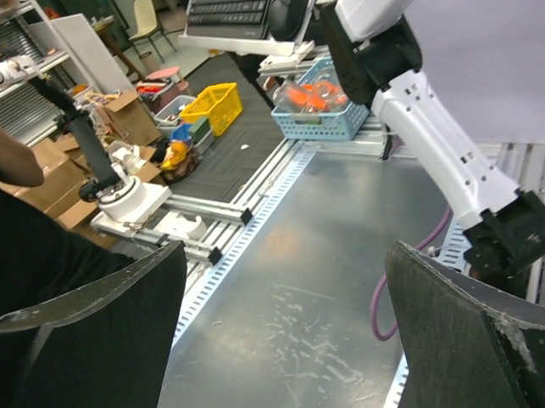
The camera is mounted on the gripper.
Comparing the spot at pixel (391, 285) with the spot at pixel (164, 110), the nearer to the camera is the spot at pixel (391, 285).
Measured from the camera, the spot at pixel (185, 180) is 2.59 m away.
Judging by eye, the spot at pixel (157, 144) is 2.64 m from the camera.
